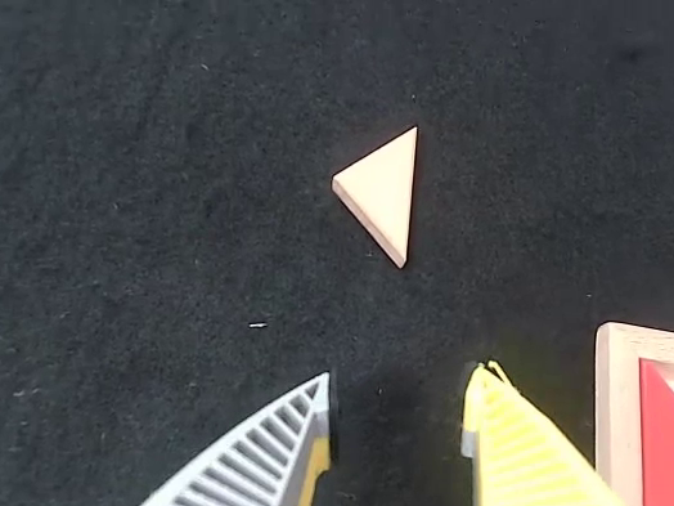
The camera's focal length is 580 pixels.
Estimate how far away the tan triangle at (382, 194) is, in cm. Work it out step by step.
Physical span ~ 2.5 cm
Edges: (334, 191), (412, 197)
Span in pixels = sqrt((412 - 334)**2 + (197 - 191)**2) = 78 px
Distance from the camera = focal length * physical span / span in pixels = 580 * 2.5 / 78 = 18.6 cm
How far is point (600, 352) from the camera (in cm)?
18.1
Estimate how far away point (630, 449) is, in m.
0.170
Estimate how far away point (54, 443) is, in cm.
15.3
